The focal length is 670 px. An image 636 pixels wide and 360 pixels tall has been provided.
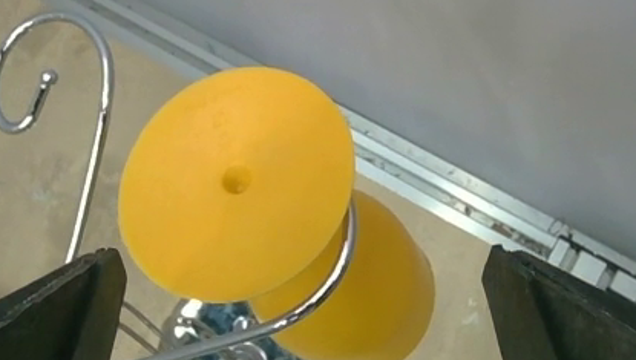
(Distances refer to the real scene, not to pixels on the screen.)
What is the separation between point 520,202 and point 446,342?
133 millimetres

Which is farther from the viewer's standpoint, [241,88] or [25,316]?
[241,88]

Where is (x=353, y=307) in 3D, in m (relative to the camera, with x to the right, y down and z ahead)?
(0.013, 0.047, 0.252)

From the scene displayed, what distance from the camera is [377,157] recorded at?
56.2 cm

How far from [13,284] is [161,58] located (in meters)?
0.234

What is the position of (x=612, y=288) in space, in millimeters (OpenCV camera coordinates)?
(224, 82, 514)

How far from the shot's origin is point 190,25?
2.084 feet

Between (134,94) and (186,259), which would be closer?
(186,259)

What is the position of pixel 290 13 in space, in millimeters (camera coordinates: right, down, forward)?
(-20, -119, 468)

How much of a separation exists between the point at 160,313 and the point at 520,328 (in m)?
0.457

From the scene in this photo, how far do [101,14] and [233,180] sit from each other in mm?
511

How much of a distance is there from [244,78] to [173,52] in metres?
0.440

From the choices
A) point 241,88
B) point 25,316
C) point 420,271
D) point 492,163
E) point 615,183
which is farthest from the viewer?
point 492,163

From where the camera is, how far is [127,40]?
0.619 meters

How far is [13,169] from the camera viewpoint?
599 millimetres

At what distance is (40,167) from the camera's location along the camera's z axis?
1.952 ft

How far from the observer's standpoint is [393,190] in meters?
0.543

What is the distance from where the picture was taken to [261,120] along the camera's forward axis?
204 mm

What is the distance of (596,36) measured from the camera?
0.289 meters

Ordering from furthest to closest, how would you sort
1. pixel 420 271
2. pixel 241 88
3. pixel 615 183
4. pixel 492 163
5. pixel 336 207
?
pixel 492 163
pixel 615 183
pixel 420 271
pixel 241 88
pixel 336 207

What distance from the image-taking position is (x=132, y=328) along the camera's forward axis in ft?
1.778

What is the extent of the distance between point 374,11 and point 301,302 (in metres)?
0.242
